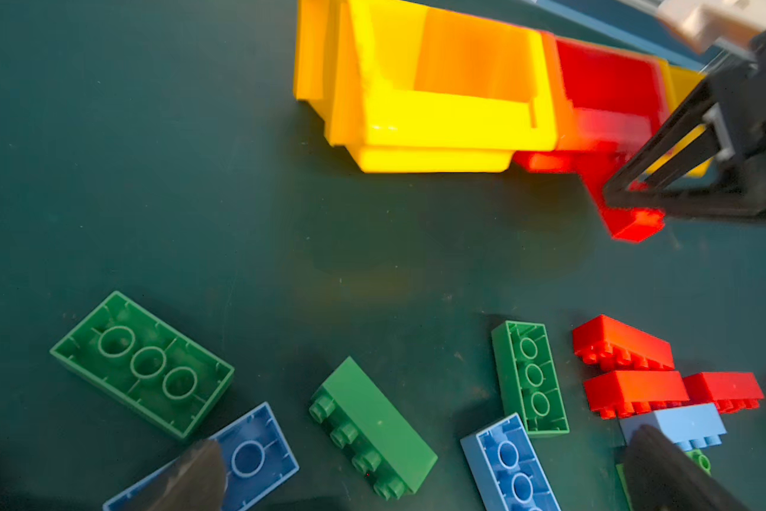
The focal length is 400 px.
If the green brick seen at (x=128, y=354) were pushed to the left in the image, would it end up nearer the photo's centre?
no

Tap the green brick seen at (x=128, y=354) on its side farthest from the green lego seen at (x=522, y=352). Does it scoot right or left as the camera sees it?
right

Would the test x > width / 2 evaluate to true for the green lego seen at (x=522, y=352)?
yes

